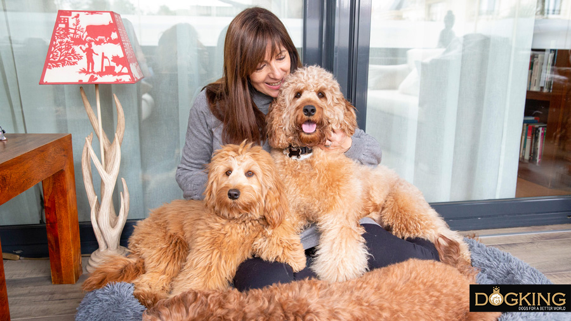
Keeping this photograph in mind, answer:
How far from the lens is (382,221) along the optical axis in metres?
1.77

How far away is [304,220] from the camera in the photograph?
5.21 feet

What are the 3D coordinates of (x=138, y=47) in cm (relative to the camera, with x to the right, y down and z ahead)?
(-88, -68, 235)

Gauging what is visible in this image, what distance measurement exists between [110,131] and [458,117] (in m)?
2.32

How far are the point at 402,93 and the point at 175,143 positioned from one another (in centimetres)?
156

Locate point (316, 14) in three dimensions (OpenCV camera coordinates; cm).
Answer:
(19, -89, 240)

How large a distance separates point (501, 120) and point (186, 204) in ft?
7.53

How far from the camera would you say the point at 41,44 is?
2.26 metres

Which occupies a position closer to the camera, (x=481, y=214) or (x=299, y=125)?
(x=299, y=125)

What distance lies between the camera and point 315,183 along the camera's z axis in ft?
5.02

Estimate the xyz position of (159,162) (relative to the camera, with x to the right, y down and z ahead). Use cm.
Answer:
(-82, 1, 254)

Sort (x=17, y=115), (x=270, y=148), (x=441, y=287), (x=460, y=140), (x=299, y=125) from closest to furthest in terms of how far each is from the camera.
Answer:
(x=441, y=287)
(x=299, y=125)
(x=270, y=148)
(x=17, y=115)
(x=460, y=140)

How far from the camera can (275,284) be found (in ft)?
4.05

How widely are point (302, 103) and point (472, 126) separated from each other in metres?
1.78

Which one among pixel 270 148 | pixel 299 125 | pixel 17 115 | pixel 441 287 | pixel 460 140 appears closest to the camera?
pixel 441 287

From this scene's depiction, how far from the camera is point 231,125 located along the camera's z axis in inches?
67.2

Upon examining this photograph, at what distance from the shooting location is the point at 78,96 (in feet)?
7.73

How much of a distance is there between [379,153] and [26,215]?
2211 millimetres

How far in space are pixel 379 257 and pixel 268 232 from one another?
484mm

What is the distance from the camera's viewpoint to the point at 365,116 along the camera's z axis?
2.59 meters

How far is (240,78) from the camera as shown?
5.60 feet

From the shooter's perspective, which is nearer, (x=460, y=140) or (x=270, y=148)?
(x=270, y=148)

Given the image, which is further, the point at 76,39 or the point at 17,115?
the point at 17,115
